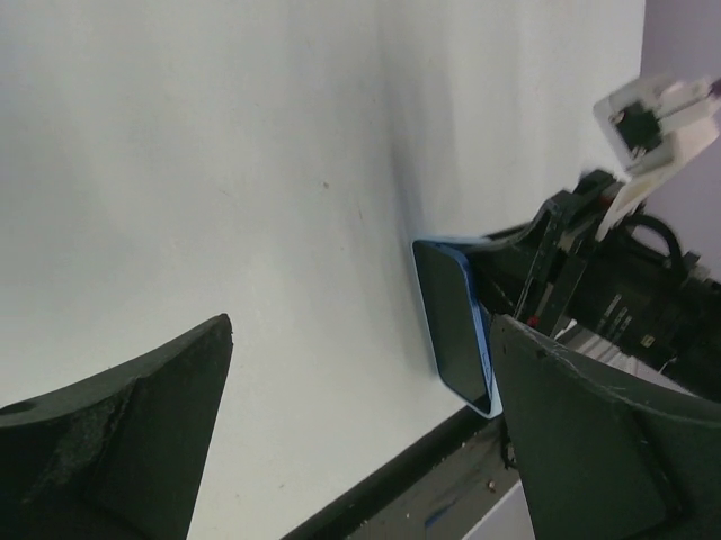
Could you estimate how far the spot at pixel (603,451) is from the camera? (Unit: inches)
3.0
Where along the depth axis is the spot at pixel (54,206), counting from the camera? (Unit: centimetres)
20.1
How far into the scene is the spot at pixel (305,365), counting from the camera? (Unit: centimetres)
31.0
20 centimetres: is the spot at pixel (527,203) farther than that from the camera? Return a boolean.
True
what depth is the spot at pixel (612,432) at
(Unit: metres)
0.074
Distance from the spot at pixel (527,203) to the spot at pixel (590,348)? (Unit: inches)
10.6
